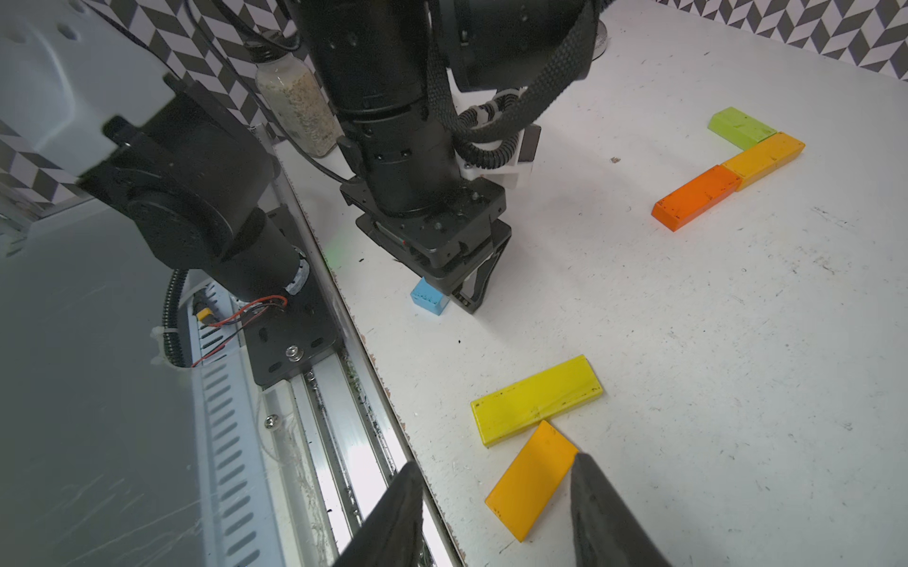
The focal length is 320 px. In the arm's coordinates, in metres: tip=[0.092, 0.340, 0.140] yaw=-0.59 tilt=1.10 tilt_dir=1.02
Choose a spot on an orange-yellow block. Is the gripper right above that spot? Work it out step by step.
Orange-yellow block: pixel (533, 479)
Spot straight below the gripper: (494, 511)
Error right in the image ≈ 0.024 m
Error up in the image ≈ 0.016 m
Image right, in the arm's axes = (cos(yaw), sin(yaw)) = (cos(-0.59), sin(-0.59)) = (0.831, -0.556)
Image up, in the arm's axes = (-sin(yaw), cos(yaw)) = (0.556, 0.831)
Move = error right × image right + error up × image up = 0.024 × (0.831, -0.556) + 0.016 × (0.556, 0.831) = (0.029, 0.000) m
New position = tip + move = (0.092, 0.340) + (0.029, 0.000) = (0.121, 0.340) m
Length of the move = √(0.029² + 0.000²) = 0.029 m
Lined up (within 0.02 m)? 0.029 ≥ 0.02, so no
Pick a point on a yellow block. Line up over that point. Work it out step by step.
Yellow block: pixel (536, 400)
Spot straight below the gripper: (494, 511)
Error right in the image ≈ 0.031 m
Error up in the image ≈ 0.060 m
Image right, in the arm's axes = (cos(yaw), sin(yaw)) = (cos(-0.59), sin(-0.59)) = (0.831, -0.556)
Image up, in the arm's axes = (-sin(yaw), cos(yaw)) = (0.556, 0.831)
Move = error right × image right + error up × image up = 0.031 × (0.831, -0.556) + 0.060 × (0.556, 0.831) = (0.059, 0.033) m
New position = tip + move = (0.092, 0.340) + (0.059, 0.033) = (0.151, 0.373) m
Length of the move = √(0.059² + 0.033²) = 0.068 m
Lined up before moving (within 0.02 m)? 0.068 ≥ 0.02, so no
